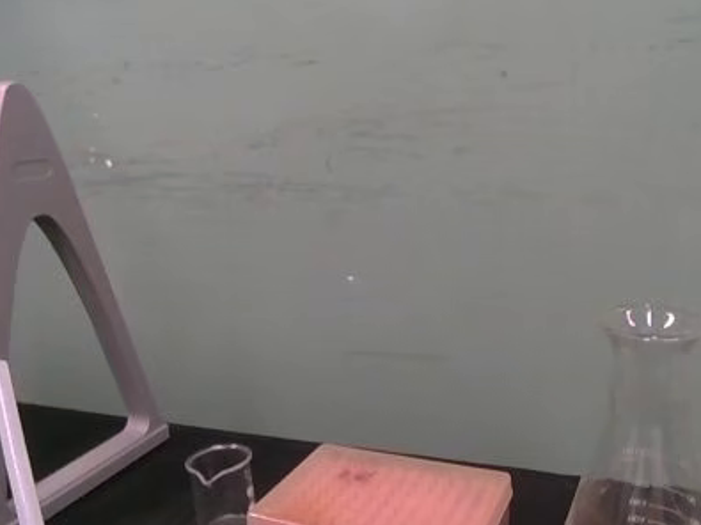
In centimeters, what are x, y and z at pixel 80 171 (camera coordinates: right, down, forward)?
(-34.5, -11.6, 91.4)

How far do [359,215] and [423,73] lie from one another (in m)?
0.163

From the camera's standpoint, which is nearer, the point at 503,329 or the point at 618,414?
the point at 618,414

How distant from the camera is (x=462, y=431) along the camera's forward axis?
77.6 cm

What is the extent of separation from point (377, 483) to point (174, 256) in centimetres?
58.4

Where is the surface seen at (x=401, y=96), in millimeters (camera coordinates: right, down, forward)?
(52, -166, 715)

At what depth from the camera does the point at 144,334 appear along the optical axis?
93.7 cm

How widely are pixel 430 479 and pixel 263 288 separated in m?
0.505

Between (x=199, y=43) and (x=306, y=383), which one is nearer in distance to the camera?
(x=199, y=43)

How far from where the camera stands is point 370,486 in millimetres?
362

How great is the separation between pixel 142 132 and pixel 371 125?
11.74 inches

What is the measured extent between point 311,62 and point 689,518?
58.7 cm

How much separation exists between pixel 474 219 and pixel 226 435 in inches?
13.07

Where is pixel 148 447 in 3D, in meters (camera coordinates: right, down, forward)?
(-0.156, 0.143, 0.535)

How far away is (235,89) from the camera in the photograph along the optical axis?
0.792 m

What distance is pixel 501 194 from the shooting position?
696mm

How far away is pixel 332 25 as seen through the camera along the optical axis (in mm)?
728

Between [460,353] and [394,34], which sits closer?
[394,34]

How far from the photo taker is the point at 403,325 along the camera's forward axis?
77.5cm

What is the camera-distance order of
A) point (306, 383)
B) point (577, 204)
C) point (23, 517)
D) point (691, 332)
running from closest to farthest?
point (23, 517)
point (691, 332)
point (577, 204)
point (306, 383)

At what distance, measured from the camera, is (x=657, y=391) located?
28.5cm

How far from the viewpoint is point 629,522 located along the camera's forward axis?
0.960 feet

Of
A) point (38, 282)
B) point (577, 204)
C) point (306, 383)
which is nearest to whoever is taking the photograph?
point (577, 204)
